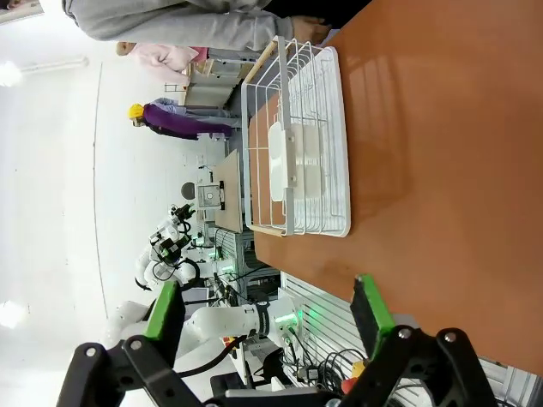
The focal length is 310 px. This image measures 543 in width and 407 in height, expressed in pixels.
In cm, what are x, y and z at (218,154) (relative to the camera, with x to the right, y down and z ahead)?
(-102.2, -94.3, 589.9)

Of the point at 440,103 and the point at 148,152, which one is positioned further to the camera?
the point at 148,152

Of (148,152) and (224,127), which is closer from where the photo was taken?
(224,127)

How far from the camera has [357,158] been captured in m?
0.617

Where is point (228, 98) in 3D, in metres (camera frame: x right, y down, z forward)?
(-0.754, -1.859, 5.251)

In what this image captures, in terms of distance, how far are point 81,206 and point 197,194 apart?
3.454 meters

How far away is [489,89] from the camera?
1.019 ft

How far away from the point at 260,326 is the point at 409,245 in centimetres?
75.3

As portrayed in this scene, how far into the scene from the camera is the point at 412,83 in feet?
1.462

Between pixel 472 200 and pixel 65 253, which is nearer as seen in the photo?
pixel 472 200

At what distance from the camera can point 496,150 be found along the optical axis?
31.5cm

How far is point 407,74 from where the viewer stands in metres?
0.452

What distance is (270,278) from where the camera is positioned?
2.541m

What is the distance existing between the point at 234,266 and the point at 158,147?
13.428 feet

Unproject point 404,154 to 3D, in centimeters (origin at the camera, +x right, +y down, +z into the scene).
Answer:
(22.1, -8.2, 48.3)

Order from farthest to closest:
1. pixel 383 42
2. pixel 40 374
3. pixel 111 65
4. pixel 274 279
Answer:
pixel 111 65, pixel 40 374, pixel 274 279, pixel 383 42

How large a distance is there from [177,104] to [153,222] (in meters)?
2.138

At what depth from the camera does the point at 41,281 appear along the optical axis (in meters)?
4.310

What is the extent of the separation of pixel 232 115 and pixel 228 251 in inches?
116.52

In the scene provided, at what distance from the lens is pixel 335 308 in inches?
34.70

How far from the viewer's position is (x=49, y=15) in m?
3.478

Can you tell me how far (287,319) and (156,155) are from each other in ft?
16.690

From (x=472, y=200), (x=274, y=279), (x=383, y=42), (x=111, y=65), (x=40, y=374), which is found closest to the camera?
(x=472, y=200)
